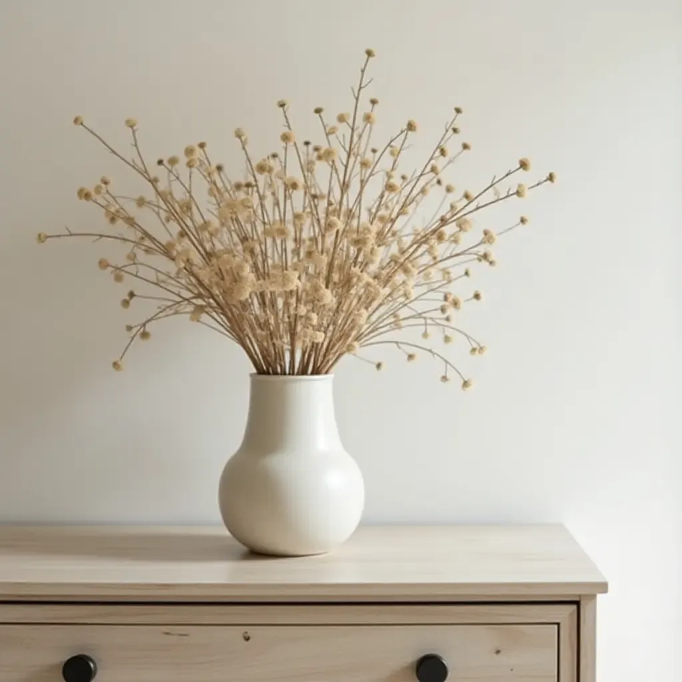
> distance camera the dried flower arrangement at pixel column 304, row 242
6.5 ft.
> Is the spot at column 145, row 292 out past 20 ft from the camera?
No.
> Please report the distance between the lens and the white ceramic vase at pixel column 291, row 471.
6.1 ft.
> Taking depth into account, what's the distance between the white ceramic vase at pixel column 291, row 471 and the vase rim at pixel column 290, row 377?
0.4 ft.
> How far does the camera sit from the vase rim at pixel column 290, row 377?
6.1 ft.
